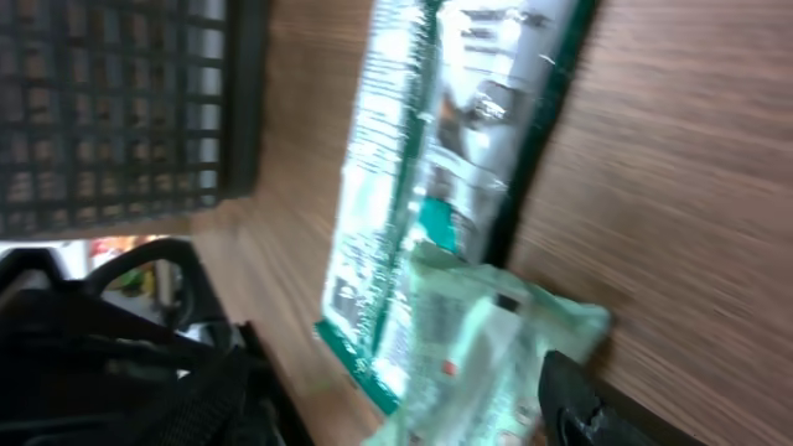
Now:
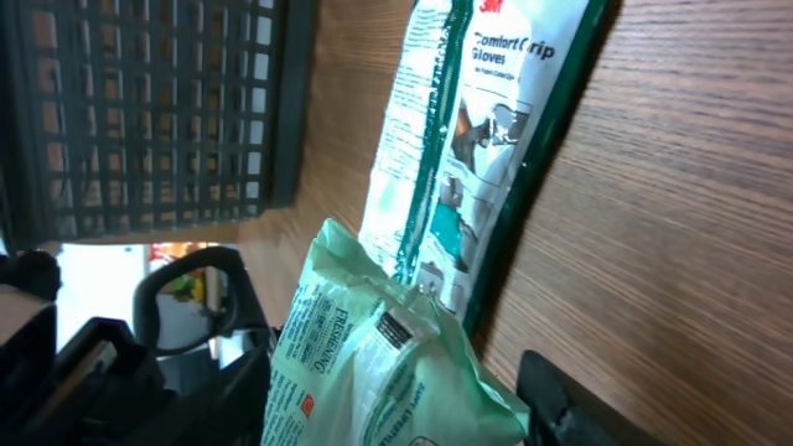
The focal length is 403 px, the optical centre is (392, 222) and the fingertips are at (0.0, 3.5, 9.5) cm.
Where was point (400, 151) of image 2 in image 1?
[376, 144]
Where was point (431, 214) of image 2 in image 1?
[416, 209]
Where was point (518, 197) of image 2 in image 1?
[514, 185]
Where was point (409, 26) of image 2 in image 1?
[377, 3]
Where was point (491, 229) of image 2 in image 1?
[492, 219]
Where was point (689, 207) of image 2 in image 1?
[693, 195]
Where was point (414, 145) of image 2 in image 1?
[391, 136]
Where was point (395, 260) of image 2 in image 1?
[376, 261]
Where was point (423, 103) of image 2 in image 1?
[398, 89]
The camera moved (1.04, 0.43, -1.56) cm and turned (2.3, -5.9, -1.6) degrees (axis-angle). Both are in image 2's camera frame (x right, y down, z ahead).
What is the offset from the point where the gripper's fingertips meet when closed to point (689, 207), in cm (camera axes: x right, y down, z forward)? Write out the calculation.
Same point in image 1: (693, 195)
Lens distortion: small
With the camera's turn undone = (693, 195) rotated by (-2.3, 5.9, 1.6) degrees = (763, 219)
Shift in x = 763 - 689 = 74 px
Pixels from centre = 763 - 392 = 371 px
Depth = (focal length × move right - pixels from centre × move ahead) / shift = (403 × 1.04 - 371 × (-1.56)) / 74 = (419.12 - (-578.76)) / 74 = 997.88 / 74 = 13.5 cm
Right of the camera ≈ 10.1 cm
Down from the camera ≈ -0.5 cm
Offset = (right, down, depth) - fingertips = (10.1, -0.5, 13.5) - (0.0, 3.5, 9.5) = (10.1, -4.0, 4.0) cm
Between the fingers? no
